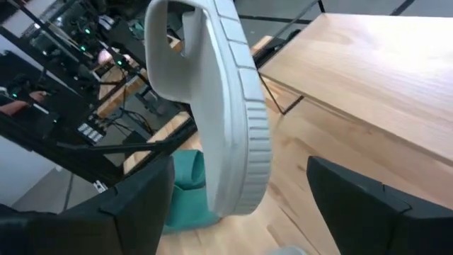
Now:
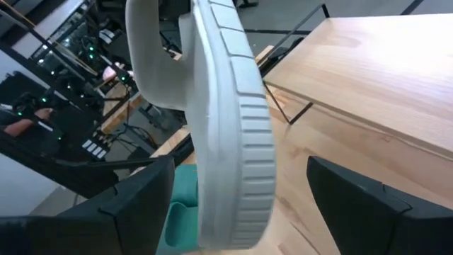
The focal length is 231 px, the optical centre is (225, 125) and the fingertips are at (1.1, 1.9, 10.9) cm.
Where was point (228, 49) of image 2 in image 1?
[236, 61]
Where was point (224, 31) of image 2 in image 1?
[232, 44]
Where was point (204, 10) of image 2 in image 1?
[215, 23]
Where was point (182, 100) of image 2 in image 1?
[188, 93]
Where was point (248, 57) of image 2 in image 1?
[253, 69]
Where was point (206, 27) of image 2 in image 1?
[217, 39]
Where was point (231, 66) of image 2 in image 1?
[239, 76]
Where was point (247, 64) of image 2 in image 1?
[251, 75]
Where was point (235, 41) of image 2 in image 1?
[241, 53]
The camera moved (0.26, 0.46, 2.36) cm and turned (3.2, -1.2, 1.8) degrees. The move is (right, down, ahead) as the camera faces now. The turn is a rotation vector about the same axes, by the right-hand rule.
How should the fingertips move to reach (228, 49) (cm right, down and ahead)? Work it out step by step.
In image 1: (236, 61)
Lens distortion: small
With the camera's turn undone = (236, 61) rotated by (-3.2, 1.2, -1.8) degrees = (239, 74)
Parallax in y = 74 - 49 = 25 px
Pixels from centre = 74 - 125 = -51 px
Depth = (focal length * move down - pixels from centre * move ahead) / parallax = (231 * 0.46 - (-51) * 2.36) / 25 = (106.26 - (-120.36)) / 25 = 226.62 / 25 = 9.1 cm
Right of the camera = (x - centre x) * depth / focal length = (228 - 225) * 9.1 / 231 = 0.1 cm
Down from the camera = (y - centre y) * depth / focal length = (49 - 125) * 9.1 / 231 = -3.0 cm
From the fingertips = (right, down, depth) - fingertips = (0.1, -3.0, 9.1) - (1.1, 1.9, 10.9) = (-1.0, -4.9, -1.8) cm
Would the fingertips close on that exact spot? no
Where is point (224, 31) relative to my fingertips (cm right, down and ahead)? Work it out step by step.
In image 1: (232, 44)
Lens distortion: small
With the camera's turn undone = (232, 44) rotated by (-3.2, 1.2, -1.8) degrees = (234, 58)
Parallax in y = 58 - 31 = 27 px
Pixels from centre = 58 - 125 = -67 px
Depth = (focal length * move down - pixels from centre * move ahead) / parallax = (231 * 0.46 - (-67) * 2.36) / 27 = (106.26 - (-158.12)) / 27 = 264.38 / 27 = 9.8 cm
Right of the camera = (x - centre x) * depth / focal length = (224 - 225) * 9.8 / 231 = 0.0 cm
Down from the camera = (y - centre y) * depth / focal length = (31 - 125) * 9.8 / 231 = -4.0 cm
From the fingertips = (right, down, depth) - fingertips = (0.0, -4.0, 9.8) - (1.1, 1.9, 10.9) = (-1.1, -5.9, -1.1) cm
Would the fingertips close on that exact spot? no
